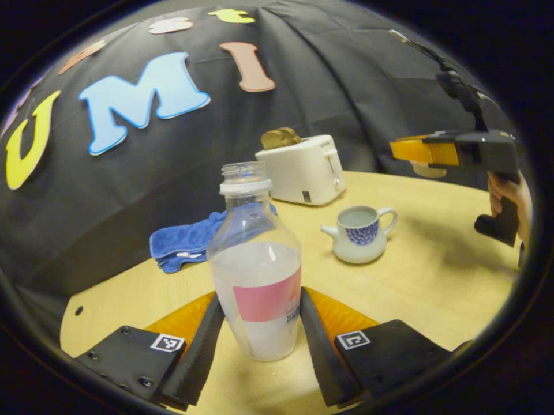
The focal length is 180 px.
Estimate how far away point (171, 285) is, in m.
0.33
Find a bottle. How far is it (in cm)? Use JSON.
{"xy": [254, 252], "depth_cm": 9.2}
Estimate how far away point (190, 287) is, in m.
0.30
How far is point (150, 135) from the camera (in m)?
0.39
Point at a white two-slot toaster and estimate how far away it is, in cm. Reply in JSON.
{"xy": [302, 165], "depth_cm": 39.3}
